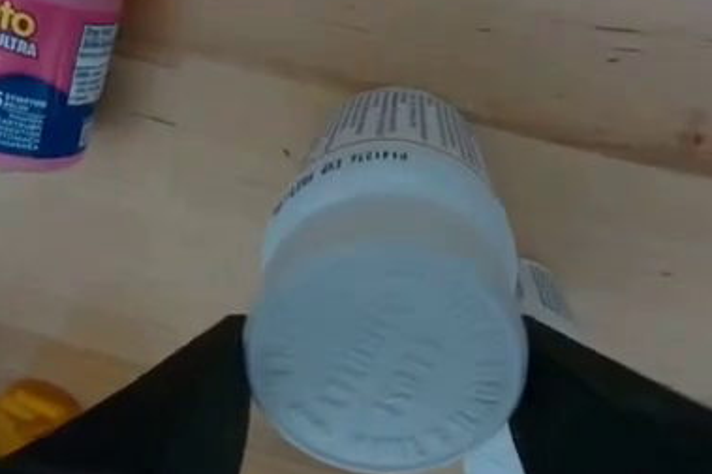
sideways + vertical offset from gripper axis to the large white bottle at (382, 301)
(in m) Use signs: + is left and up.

(0.00, 0.02)

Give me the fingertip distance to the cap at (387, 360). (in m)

0.02

